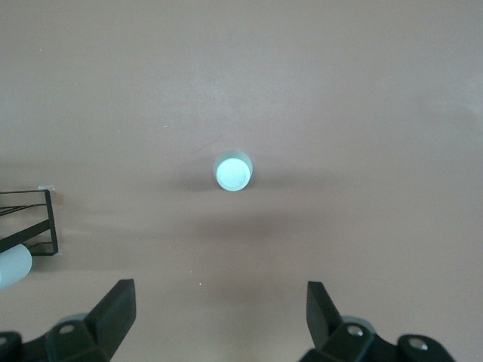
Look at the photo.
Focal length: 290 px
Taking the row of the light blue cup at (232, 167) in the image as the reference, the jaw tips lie below it.
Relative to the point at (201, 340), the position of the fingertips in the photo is higher.
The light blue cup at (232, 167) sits 33.1 cm from the gripper's fingertips.
